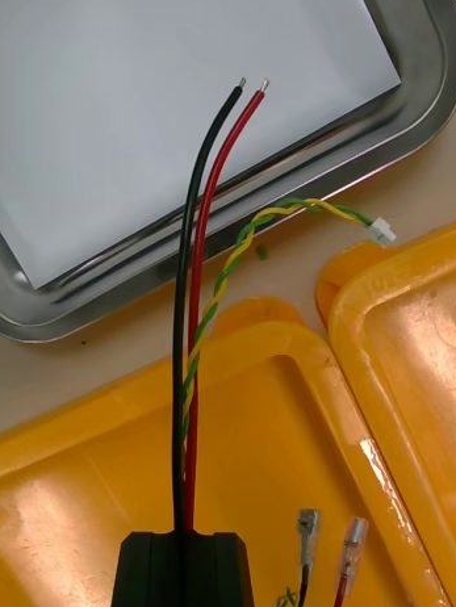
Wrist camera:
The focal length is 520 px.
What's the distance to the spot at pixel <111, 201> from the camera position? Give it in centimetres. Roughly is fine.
It's about 26 cm away.

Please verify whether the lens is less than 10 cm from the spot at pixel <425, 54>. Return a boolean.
False

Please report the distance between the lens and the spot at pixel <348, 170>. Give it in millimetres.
Roughly 234 mm from the viewpoint.

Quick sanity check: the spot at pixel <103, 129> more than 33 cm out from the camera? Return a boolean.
False

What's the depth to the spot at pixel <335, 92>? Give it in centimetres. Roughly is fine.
Around 25 cm.

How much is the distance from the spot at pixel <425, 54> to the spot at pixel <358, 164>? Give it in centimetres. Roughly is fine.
Roughly 6 cm in a straight line.

